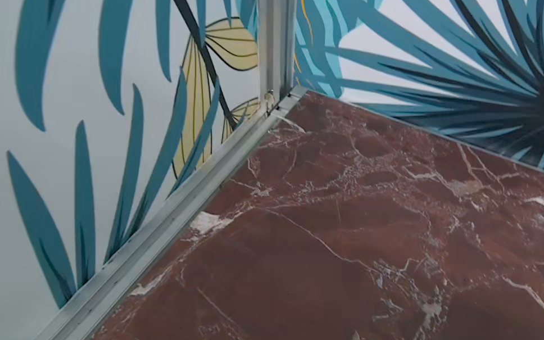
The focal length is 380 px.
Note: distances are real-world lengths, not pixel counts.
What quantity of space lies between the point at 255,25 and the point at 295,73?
8.2 centimetres

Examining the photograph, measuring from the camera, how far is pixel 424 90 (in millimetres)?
429

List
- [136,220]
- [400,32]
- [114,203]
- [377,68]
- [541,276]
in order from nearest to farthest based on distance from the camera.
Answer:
[541,276], [114,203], [136,220], [400,32], [377,68]

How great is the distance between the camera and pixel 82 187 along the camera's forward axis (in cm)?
32.2

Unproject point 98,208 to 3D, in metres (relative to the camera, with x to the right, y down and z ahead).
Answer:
(-0.143, 0.031, 0.342)

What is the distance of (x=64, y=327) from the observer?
275 mm

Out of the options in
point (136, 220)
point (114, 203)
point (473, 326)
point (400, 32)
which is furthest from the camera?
point (400, 32)

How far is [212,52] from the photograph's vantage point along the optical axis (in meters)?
0.406

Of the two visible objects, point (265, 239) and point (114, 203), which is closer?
point (265, 239)

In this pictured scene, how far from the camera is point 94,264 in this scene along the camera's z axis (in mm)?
353

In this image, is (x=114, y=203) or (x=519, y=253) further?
(x=114, y=203)

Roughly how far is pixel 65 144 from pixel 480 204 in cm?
35.5

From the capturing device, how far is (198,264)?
0.310m

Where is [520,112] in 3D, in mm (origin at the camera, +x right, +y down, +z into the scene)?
(284, -61, 395)

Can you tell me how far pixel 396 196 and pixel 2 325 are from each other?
323 millimetres

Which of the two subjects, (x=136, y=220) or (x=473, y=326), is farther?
(x=136, y=220)

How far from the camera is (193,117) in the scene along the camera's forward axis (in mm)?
406

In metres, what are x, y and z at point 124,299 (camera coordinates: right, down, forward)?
(-0.103, 0.087, 0.290)

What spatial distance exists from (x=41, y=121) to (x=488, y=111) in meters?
0.427

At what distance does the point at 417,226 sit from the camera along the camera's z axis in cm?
32.7

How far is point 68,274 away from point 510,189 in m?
0.408

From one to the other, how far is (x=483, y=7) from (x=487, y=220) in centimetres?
20.0

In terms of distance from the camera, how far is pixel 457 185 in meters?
0.363
